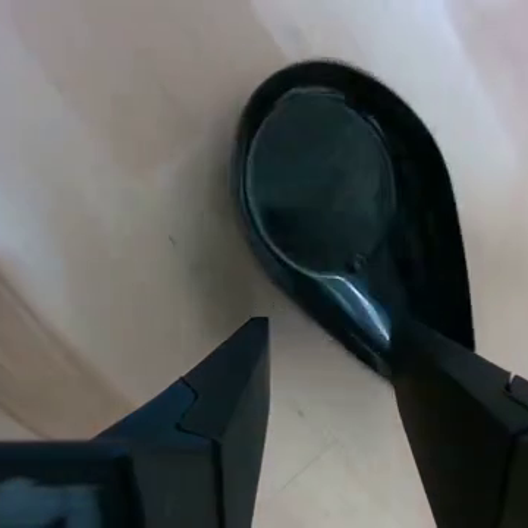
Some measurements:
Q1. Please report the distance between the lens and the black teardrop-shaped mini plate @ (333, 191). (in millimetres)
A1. It's roughly 107 mm from the lens.

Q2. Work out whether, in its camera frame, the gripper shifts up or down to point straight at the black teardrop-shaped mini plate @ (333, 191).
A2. Up, as the camera sees it.

